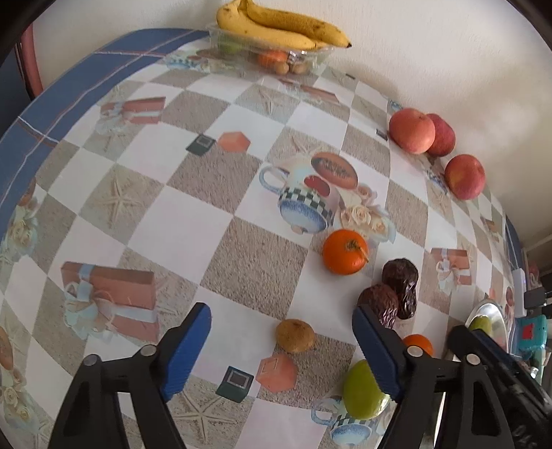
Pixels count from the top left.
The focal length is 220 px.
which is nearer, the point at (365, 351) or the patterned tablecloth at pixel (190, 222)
The point at (365, 351)
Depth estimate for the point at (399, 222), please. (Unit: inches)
8.5 inches
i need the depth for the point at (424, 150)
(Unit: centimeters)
26.4 centimeters
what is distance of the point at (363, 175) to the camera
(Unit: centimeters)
22.7 centimeters
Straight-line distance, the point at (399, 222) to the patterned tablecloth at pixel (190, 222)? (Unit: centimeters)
20.9 centimeters
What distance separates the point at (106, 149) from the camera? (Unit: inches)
6.7 inches
